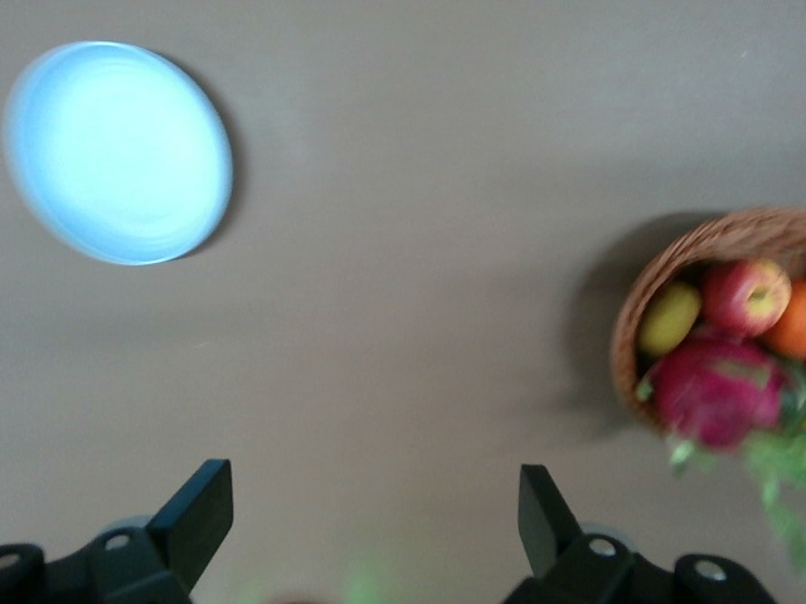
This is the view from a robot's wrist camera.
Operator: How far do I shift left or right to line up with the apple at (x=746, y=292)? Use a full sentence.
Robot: Measured left/right from the fingertips, the apple at (x=746, y=292) sits 0.310m to the right.
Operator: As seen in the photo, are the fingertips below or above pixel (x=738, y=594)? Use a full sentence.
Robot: The fingertips appear above pixel (x=738, y=594) in the photo.
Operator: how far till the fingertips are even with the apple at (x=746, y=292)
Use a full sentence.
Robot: Measured along the approach axis, the fingertips are short of the apple at (x=746, y=292) by 0.270m.
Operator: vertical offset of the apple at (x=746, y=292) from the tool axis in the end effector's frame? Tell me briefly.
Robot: Move the gripper 0.052m up.
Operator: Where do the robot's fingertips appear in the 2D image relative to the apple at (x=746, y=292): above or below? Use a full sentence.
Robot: The robot's fingertips appear below the apple at (x=746, y=292) in the 2D image.
